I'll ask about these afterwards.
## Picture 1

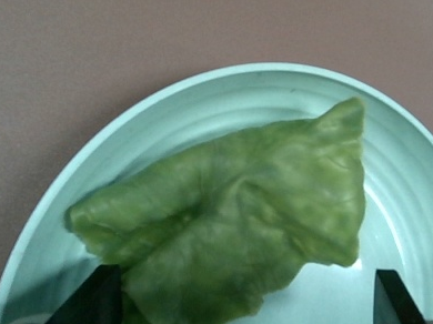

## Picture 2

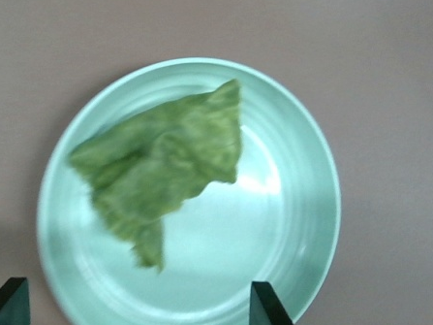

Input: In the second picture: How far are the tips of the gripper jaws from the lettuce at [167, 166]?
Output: Approximately 8.9 cm.
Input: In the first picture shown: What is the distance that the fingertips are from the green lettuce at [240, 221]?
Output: 3.0 cm.
